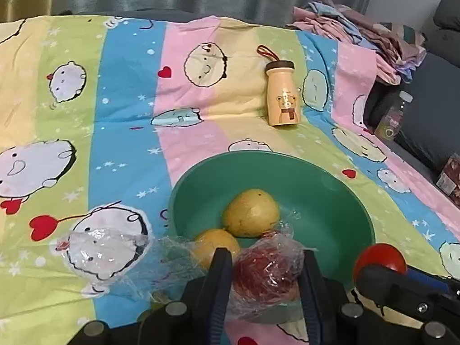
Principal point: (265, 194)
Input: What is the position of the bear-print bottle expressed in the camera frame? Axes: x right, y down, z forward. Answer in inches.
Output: (1.2, -7.6, 21.6)
